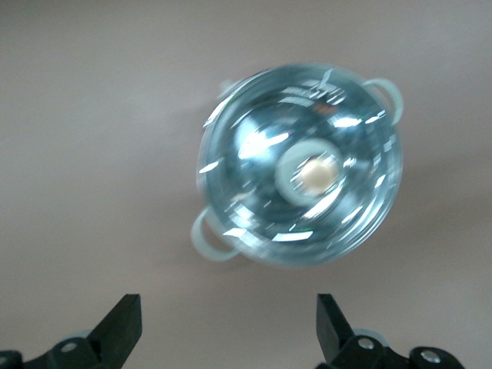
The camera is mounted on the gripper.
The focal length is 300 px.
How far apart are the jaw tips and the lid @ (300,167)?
23.9 cm

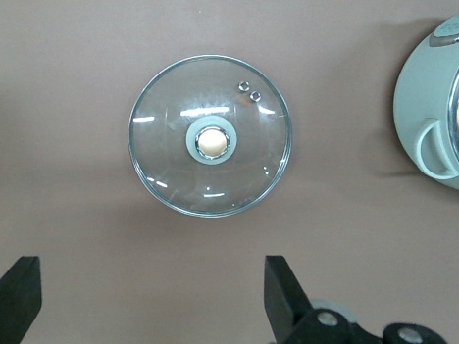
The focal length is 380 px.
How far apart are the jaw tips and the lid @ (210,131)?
34.5 cm

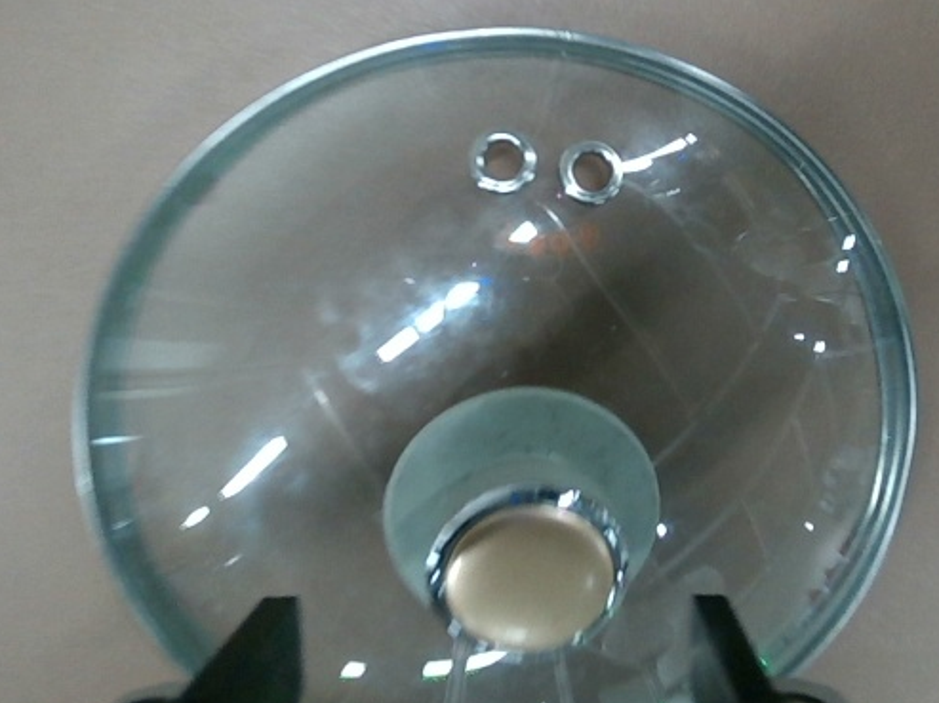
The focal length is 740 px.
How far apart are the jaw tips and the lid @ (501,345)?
7.4 cm

